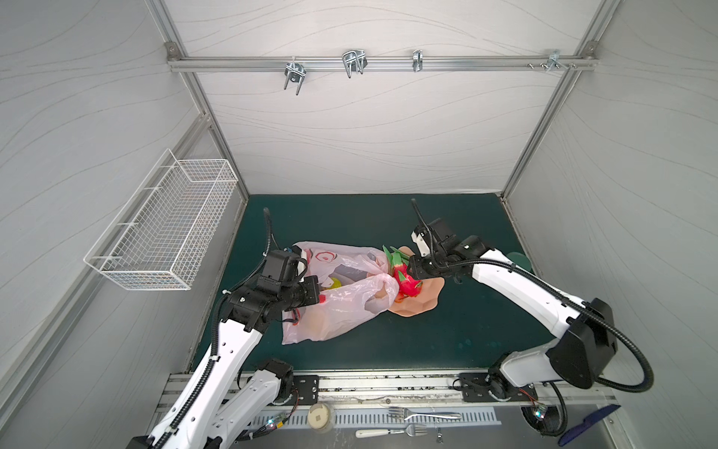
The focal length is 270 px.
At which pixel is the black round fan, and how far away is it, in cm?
(545, 418), 73.4 cm
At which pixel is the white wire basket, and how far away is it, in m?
(178, 209), 0.759 m
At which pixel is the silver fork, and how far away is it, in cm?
(406, 414), 69.9 cm
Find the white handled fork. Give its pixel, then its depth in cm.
(413, 430), 69.9 cm
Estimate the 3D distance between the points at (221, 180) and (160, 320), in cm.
40.5
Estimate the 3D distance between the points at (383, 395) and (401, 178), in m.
0.828
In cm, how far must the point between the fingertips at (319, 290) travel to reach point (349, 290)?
8.9
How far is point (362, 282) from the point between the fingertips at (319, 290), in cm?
12.5
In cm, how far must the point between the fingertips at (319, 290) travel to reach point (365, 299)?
13.1
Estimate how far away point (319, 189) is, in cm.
125.5
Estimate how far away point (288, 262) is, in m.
0.557
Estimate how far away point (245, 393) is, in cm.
56.3
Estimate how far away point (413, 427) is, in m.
0.704
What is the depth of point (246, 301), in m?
0.483
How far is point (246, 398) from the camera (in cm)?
55.0
